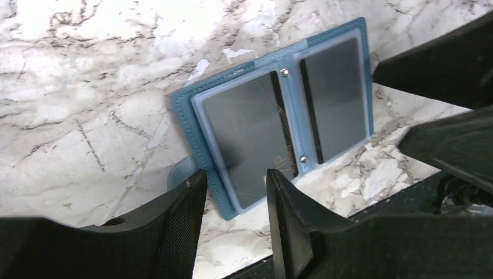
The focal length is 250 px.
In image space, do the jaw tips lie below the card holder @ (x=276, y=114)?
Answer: yes
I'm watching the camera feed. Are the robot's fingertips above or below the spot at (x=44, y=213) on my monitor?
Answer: above
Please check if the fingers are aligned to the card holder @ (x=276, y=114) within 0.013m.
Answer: no
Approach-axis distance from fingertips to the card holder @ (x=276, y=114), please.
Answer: 0.044m
